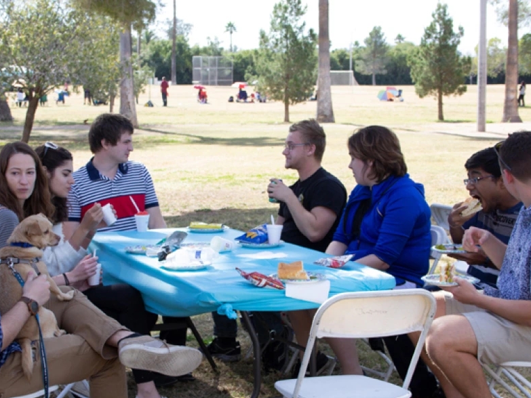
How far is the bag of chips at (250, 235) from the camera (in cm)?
394.9
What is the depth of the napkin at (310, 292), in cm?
281.2
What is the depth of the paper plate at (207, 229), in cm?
449.6
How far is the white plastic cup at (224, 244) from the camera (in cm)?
372.3
